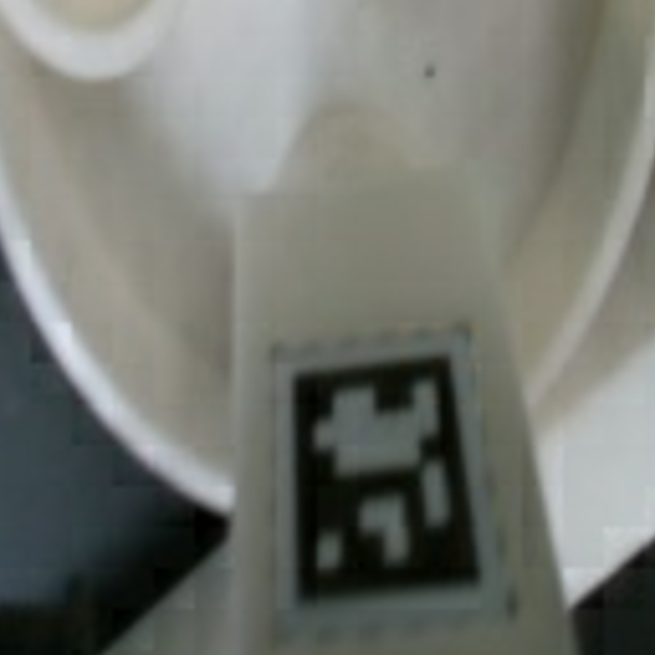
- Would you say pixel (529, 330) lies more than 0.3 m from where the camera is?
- no
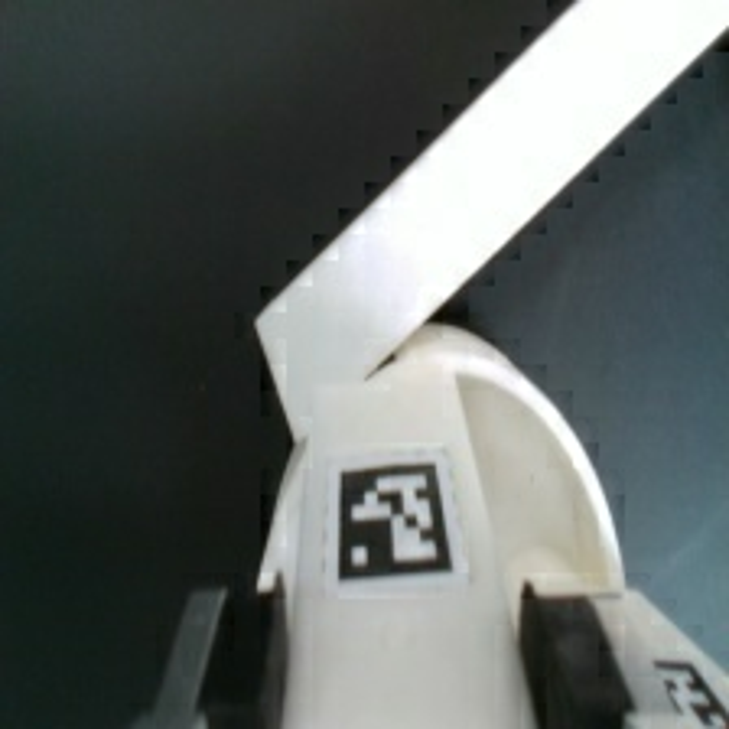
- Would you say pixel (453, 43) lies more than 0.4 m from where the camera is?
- no
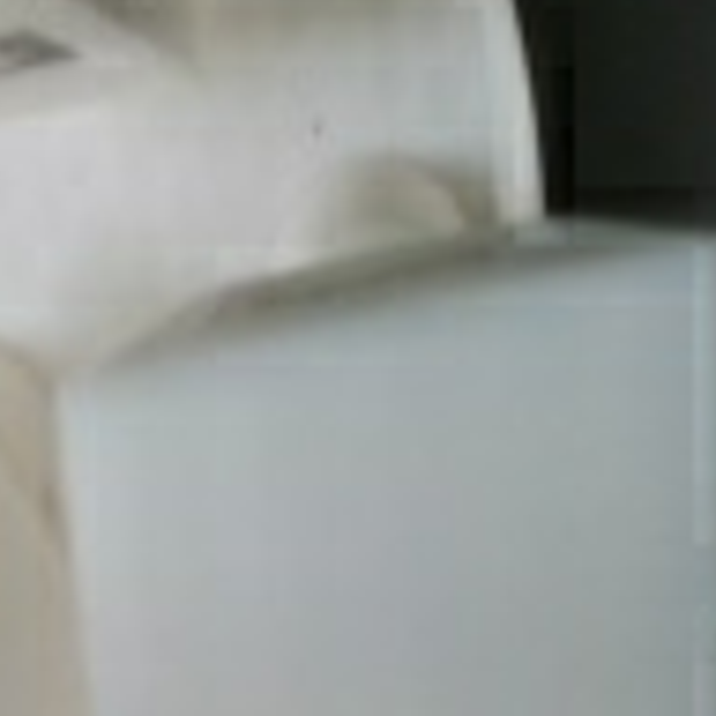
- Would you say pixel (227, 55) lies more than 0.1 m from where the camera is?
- yes
